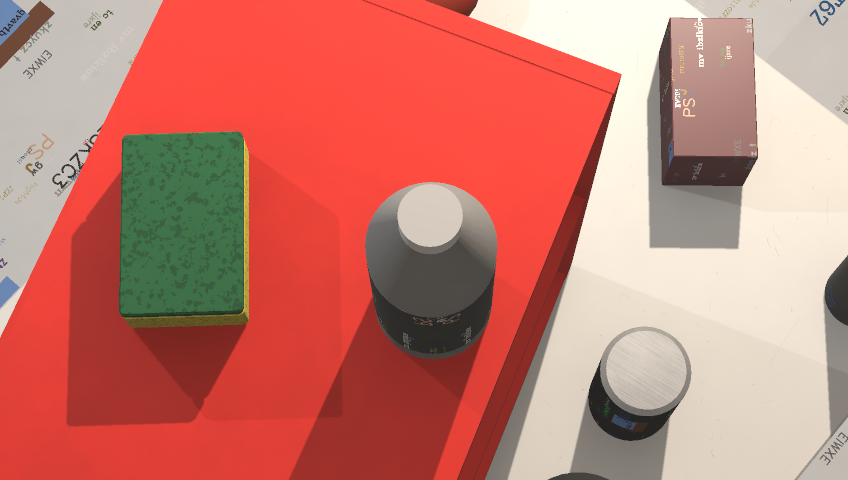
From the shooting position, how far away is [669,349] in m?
1.271

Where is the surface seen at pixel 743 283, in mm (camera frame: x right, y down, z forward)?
(257, 35, 1409)

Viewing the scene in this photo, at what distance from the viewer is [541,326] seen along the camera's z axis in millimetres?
1389

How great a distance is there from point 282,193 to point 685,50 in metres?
0.503

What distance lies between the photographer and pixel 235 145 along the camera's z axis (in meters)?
0.961

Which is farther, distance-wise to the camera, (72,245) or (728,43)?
(728,43)

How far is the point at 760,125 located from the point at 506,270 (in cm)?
53.7

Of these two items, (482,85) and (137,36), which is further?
(137,36)

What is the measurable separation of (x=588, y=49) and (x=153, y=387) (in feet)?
2.063

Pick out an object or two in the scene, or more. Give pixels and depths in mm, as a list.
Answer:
- sponge [184,230]: 949 mm
- box [707,102]: 1371 mm

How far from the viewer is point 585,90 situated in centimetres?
100.1

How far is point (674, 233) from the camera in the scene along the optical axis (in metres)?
1.421

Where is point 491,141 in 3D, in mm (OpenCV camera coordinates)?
(38, -56, 994)

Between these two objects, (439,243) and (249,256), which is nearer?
(439,243)

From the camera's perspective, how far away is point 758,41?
217.0 cm

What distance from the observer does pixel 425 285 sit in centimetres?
83.5

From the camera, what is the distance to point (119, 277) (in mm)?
943

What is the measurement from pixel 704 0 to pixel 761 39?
3.38 inches
